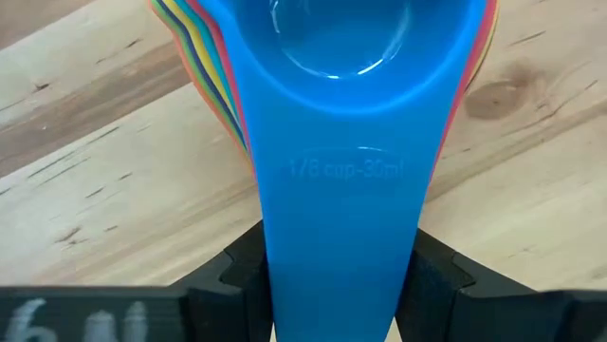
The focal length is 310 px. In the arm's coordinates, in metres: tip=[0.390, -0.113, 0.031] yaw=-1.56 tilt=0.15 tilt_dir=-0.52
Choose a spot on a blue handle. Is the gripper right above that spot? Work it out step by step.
Blue handle: pixel (341, 238)
Where the gripper would land: (333, 227)
Gap right in the image ≈ -0.005 m, ignoring height (the point only appears right of the landing spot because of the viewpoint)
Gap up in the image ≈ 0.014 m, ignoring height (the point only appears below the landing spot because of the viewpoint)
Image right, in the arm's axes = (cos(yaw), sin(yaw)) = (cos(-1.56), sin(-1.56)) = (0.011, -1.000)
Image up, in the arm's axes = (-sin(yaw), cos(yaw)) = (1.000, 0.011)
Move = gap right × image right + gap up × image up = -0.005 × (0.011, -1.000) + 0.014 × (1.000, 0.011) = (0.014, 0.005) m
New position = tip + move = (0.390, -0.113) + (0.014, 0.005) = (0.404, -0.108) m
Distance to move = √(0.014² + 0.005²) = 0.015 m
Lined up (within 0.02 m)? 0.015 < 0.02, so yes
